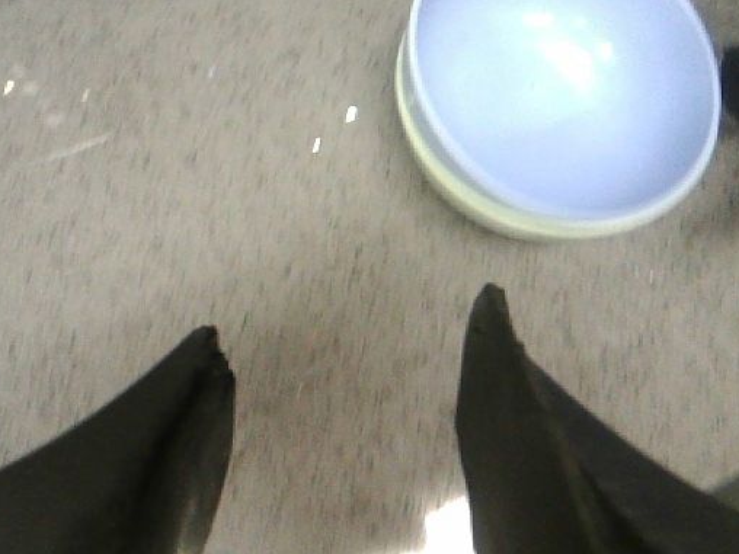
- estimated depth of the spot at (x=19, y=426) (centimetres): 29.6
- the spot at (x=168, y=306) range from camera (centimetres): 31.3
- depth at the spot at (x=181, y=34) (centimetres): 35.1
- the spot at (x=392, y=343) observed depth (centimetres): 31.7
- distance camera to the spot at (x=671, y=66) (centimetres): 30.8
- distance the spot at (x=671, y=66) to the spot at (x=19, y=426) (centimetres): 31.3
- the spot at (x=450, y=124) depth estimate (centimetres): 33.5
- camera-to-spot at (x=345, y=173) distance (centimetres): 33.7
